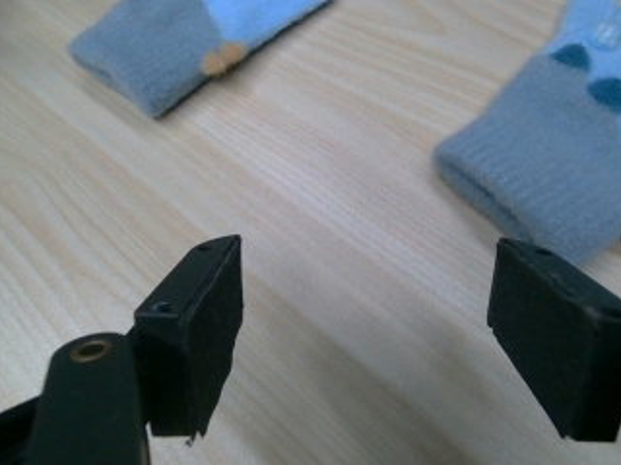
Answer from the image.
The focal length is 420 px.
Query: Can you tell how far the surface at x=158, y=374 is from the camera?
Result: roughly 66 mm
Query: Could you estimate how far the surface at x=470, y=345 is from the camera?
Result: roughly 119 mm
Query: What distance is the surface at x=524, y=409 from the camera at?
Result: roughly 110 mm
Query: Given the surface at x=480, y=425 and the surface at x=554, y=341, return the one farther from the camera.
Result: the surface at x=480, y=425
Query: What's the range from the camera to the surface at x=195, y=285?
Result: roughly 74 mm
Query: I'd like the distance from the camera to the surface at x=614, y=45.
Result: roughly 149 mm
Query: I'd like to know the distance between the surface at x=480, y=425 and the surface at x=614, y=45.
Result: roughly 142 mm
